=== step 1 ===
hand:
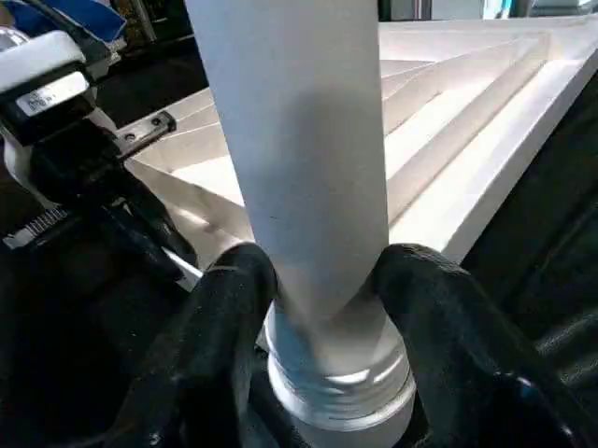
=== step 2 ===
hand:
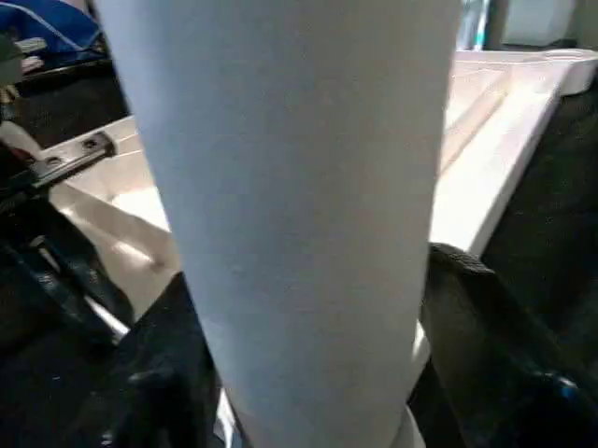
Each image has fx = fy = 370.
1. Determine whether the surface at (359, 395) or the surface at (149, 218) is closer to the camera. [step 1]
The surface at (359, 395)
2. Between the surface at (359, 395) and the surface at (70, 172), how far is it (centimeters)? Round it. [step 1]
16 cm
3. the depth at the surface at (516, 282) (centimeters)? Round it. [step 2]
16 cm
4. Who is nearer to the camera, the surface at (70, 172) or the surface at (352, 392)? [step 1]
The surface at (352, 392)
